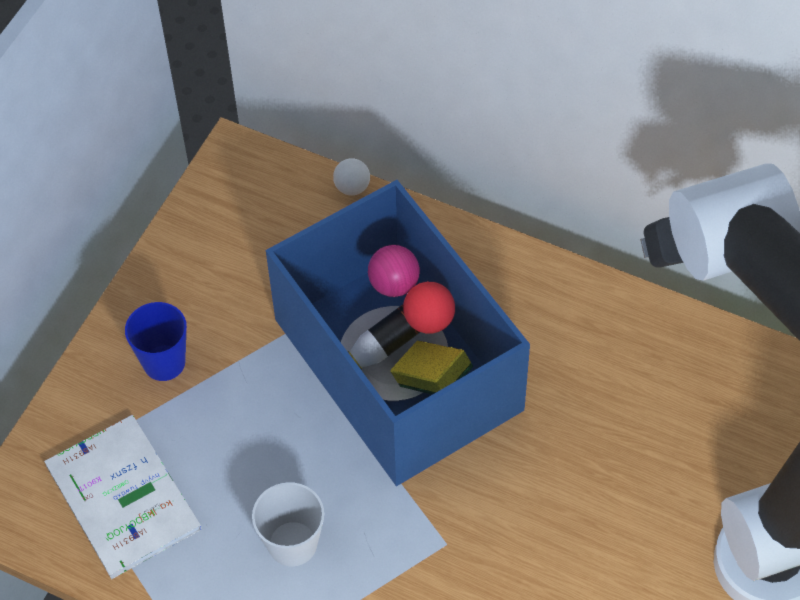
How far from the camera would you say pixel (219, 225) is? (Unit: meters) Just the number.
2.57

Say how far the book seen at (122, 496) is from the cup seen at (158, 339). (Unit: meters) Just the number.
0.23

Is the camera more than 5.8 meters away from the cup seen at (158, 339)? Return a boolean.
false

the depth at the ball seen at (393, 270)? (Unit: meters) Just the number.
2.34

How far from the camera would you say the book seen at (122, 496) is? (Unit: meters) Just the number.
2.34

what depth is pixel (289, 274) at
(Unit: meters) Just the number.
2.32

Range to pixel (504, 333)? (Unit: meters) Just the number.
2.31

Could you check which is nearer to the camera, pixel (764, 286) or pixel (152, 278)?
pixel (764, 286)

